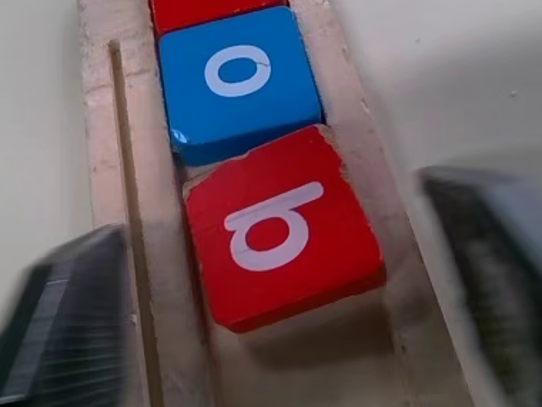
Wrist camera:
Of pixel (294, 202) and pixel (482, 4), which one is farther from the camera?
Pixel (482, 4)
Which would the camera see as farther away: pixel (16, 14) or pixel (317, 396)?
Pixel (16, 14)
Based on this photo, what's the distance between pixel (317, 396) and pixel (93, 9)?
Around 9.9 cm
